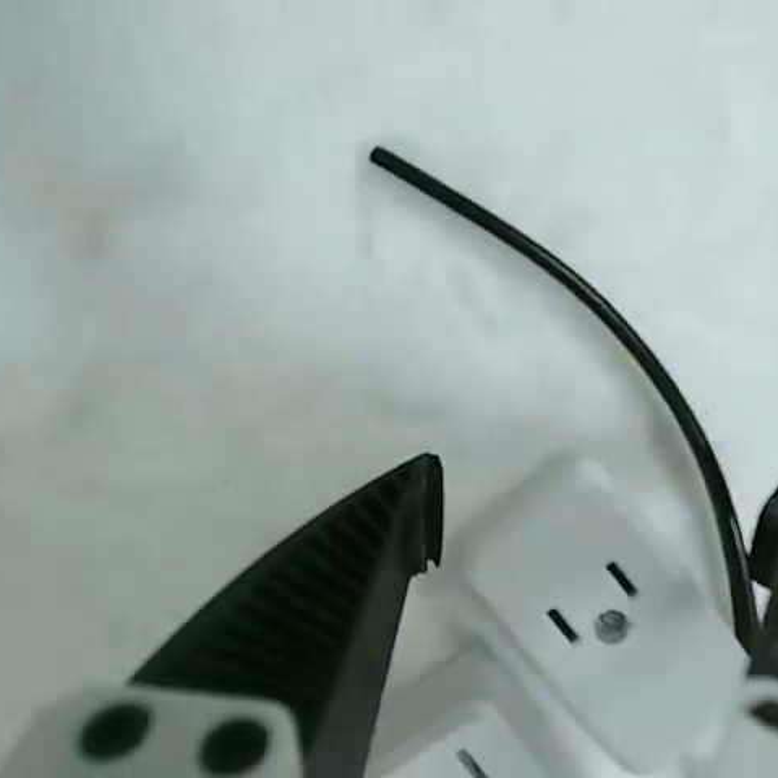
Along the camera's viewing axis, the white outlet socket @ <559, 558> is 12.6 cm out.
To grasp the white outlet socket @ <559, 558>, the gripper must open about 3.2 cm.
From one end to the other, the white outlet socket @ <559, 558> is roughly 5.4 cm.
